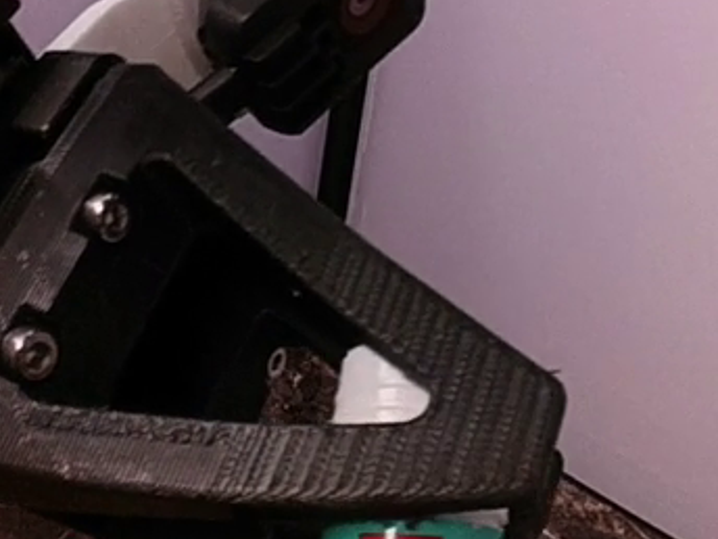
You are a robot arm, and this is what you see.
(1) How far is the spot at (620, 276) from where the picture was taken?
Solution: 630 millimetres.
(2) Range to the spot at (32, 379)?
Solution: 86 millimetres.
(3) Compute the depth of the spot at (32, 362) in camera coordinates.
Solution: 87 millimetres.
